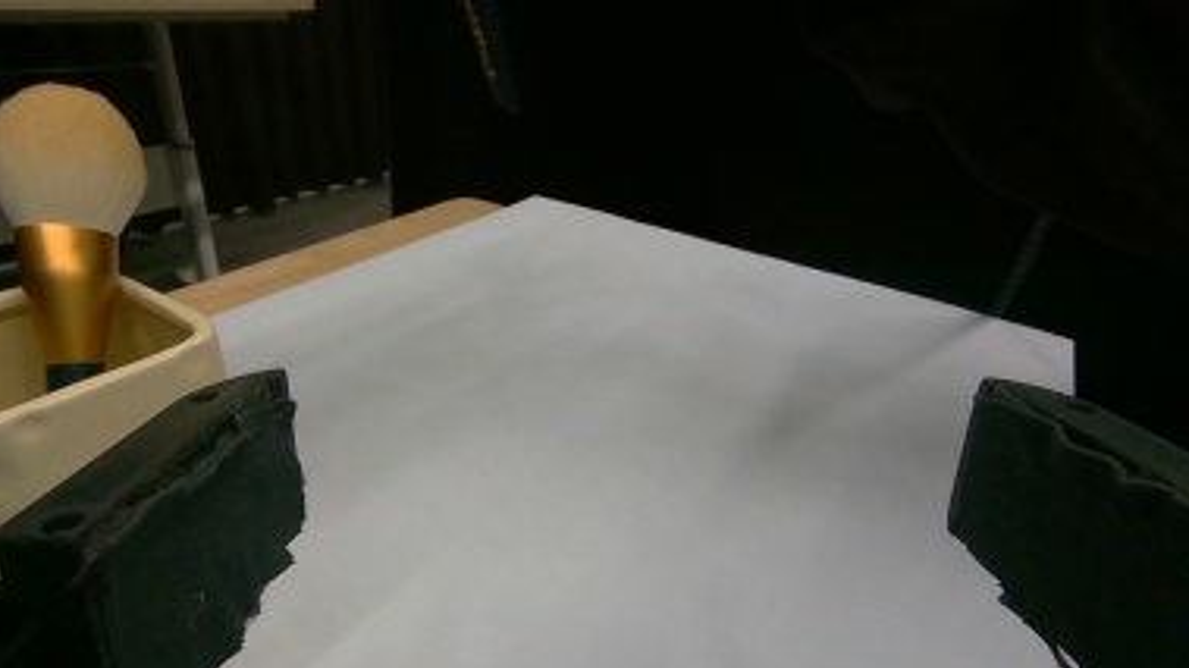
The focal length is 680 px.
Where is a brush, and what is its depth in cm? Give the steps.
Position in the image: (61, 148)
Edges: (41, 87), (109, 318)
Size in the image = √((109 - 41)² + (318 - 87)²) = 241 px
True size ≈ 7.8 cm
Depth = focal length × true size / size in the image = 680 × 7.8 / 241 = 22.0 cm
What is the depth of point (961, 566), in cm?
30.4
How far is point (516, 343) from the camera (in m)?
0.450
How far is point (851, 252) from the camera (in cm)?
90.1
